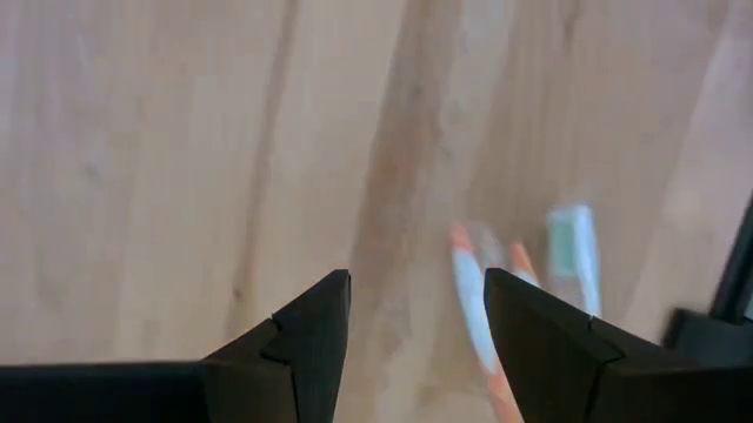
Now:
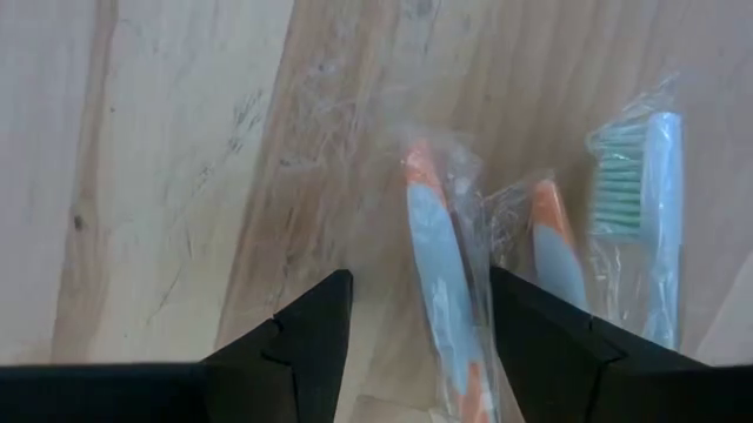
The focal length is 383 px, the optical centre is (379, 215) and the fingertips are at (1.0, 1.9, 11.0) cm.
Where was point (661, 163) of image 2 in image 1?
[582, 248]
